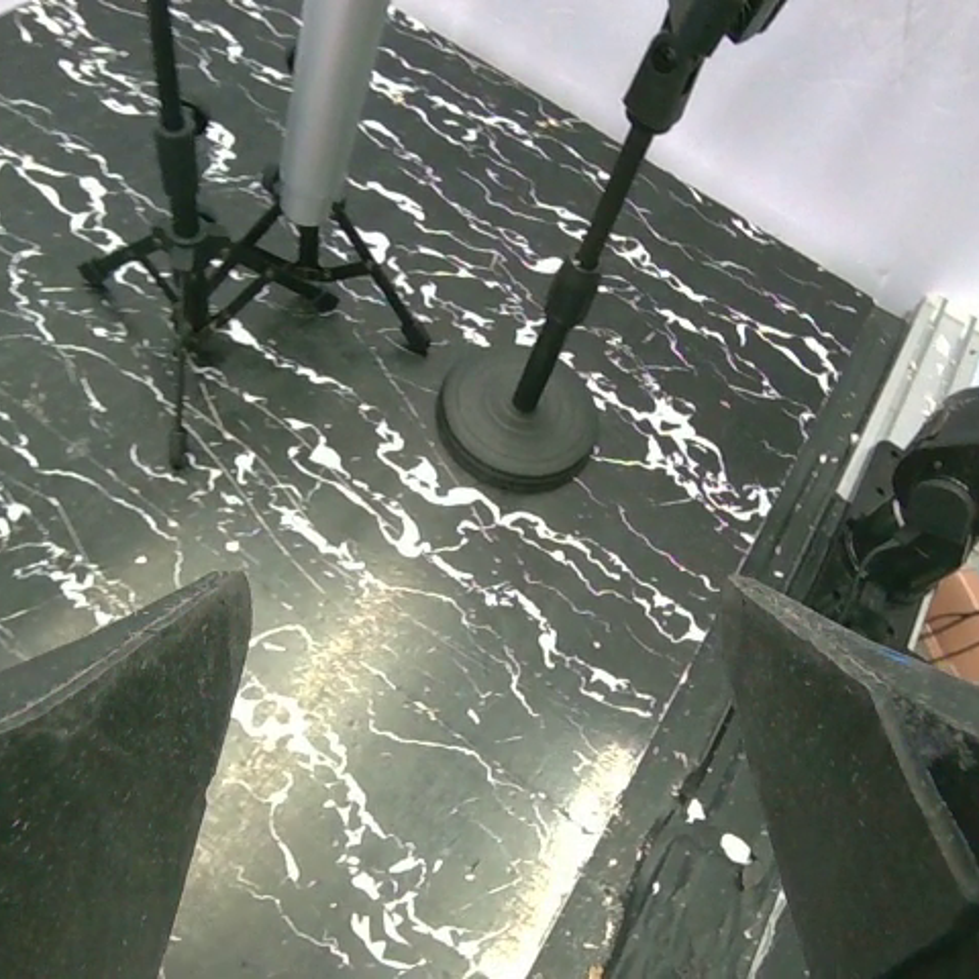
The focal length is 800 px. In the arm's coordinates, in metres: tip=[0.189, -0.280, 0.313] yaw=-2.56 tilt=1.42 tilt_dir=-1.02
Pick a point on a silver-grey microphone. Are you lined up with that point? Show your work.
Silver-grey microphone: pixel (337, 41)
Going straight down, the gripper lands at: (353, 833)
Offset right in the image ~ -0.052 m
Offset up in the image ~ 0.271 m
Image right, in the arm's axes = (cos(yaw), sin(yaw)) = (cos(-2.56), sin(-2.56)) = (-0.836, -0.549)
Image up, in the arm's axes = (-sin(yaw), cos(yaw)) = (0.549, -0.836)
Move = offset right * image right + offset up * image up = -0.052 * (-0.836, -0.549) + 0.271 * (0.549, -0.836) = (0.192, -0.198) m
New position = tip + move = (0.189, -0.280) + (0.192, -0.198) = (0.381, -0.478) m
Length of the move = sqrt(0.192**2 + (-0.198)**2) = 0.276 m
Lined up (within 0.02 m)? 0.276 >= 0.02, so no
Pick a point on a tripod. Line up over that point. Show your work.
Tripod: pixel (202, 253)
Going straight down, the gripper lands at: (353, 833)
Offset right in the image ~ -0.116 m
Offset up in the image ~ 0.276 m
Image right, in the arm's axes = (cos(yaw), sin(yaw)) = (cos(-2.56), sin(-2.56)) = (-0.836, -0.549)
Image up, in the arm's axes = (-sin(yaw), cos(yaw)) = (0.549, -0.836)
Move = offset right * image right + offset up * image up = -0.116 * (-0.836, -0.549) + 0.276 * (0.549, -0.836) = (0.249, -0.167) m
New position = tip + move = (0.189, -0.280) + (0.249, -0.167) = (0.438, -0.447) m
Length of the move = sqrt(0.249**2 + (-0.167)**2) = 0.300 m
Lined up already (within 0.02 m)? 0.300 >= 0.02, so no
